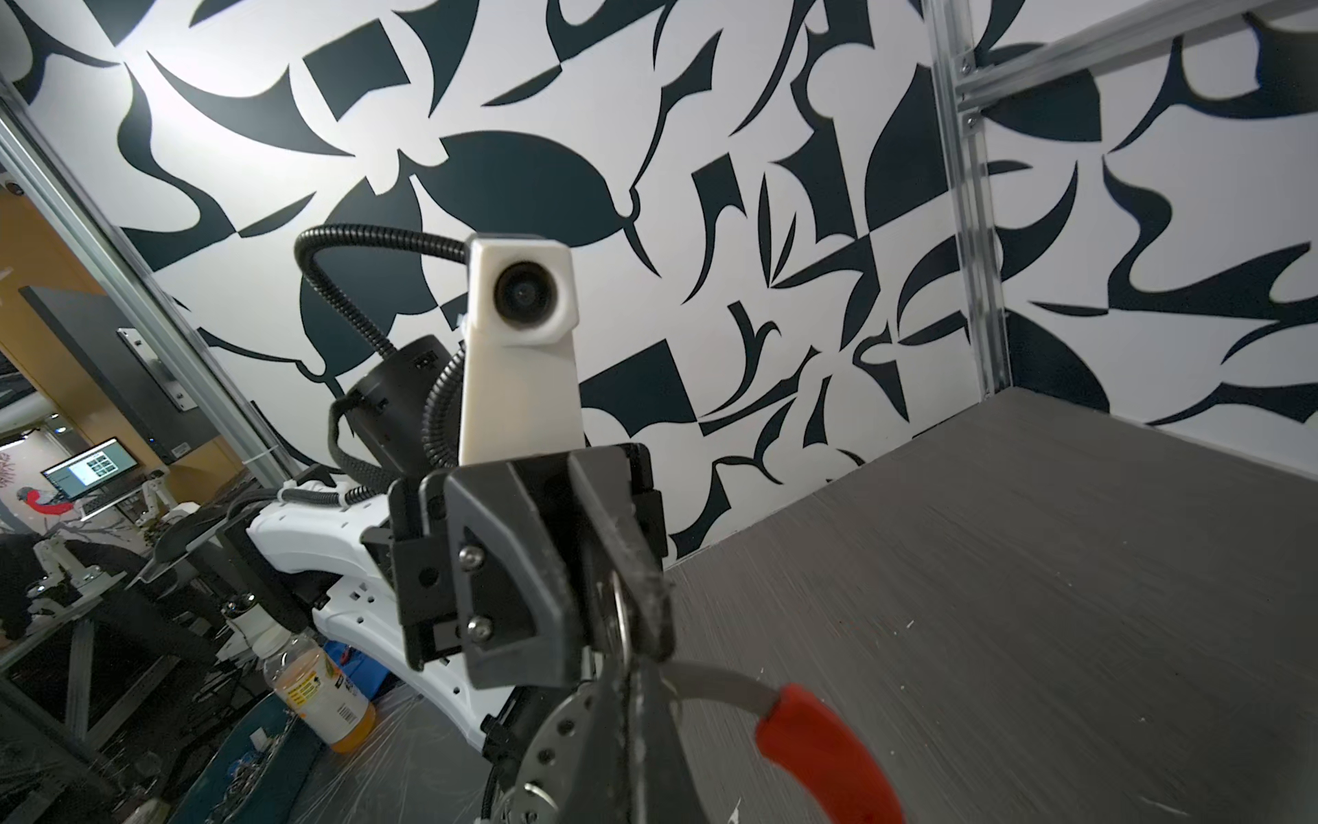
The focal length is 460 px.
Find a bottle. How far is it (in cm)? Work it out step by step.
Location: (299, 671)
Edge pixels: (262, 633), (365, 737)
Apparent size = sqrt((365 - 262)^2 + (737 - 633)^2) = 146 px
Actual size ≈ 20.3 cm
Depth = focal length * actual size / apparent size = 460 * 20.3 / 146 = 64.0 cm
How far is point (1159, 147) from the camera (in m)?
0.463
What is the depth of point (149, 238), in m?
0.541
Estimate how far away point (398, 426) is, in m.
0.225
